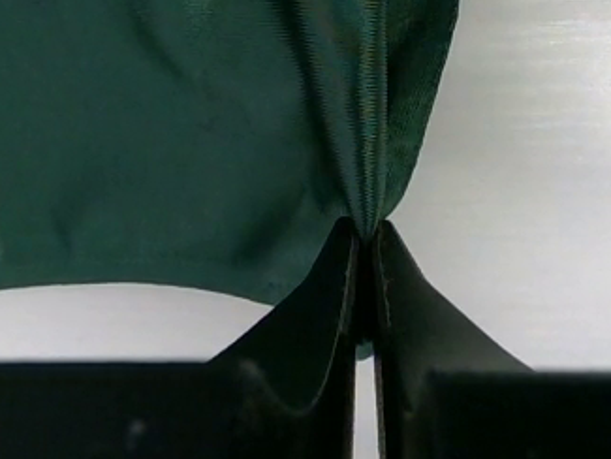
Operator: Between the spot at pixel (237, 397) and the spot at pixel (328, 405), what's closest to the camera?
Robot: spot at pixel (237, 397)
Operator: Between the spot at pixel (369, 145) and the spot at pixel (455, 138), what's closest to the camera?
Robot: spot at pixel (369, 145)
Operator: Between the spot at pixel (297, 44) and the spot at pixel (388, 268), what's closest to the camera?
Robot: spot at pixel (388, 268)
Operator: What's the distance to the spot at pixel (305, 66) from the camera position (millimetres)? Just the number.
Robot: 167
Operator: Find the real distance, not the image one, between the spot at pixel (297, 44) and the spot at pixel (455, 138). I need it in millimetres. Just the number.
Robot: 46
Operator: What is the direct line distance between the spot at pixel (369, 145) and the spot at pixel (305, 66) (millimetres)? Just the number.
Robot: 26
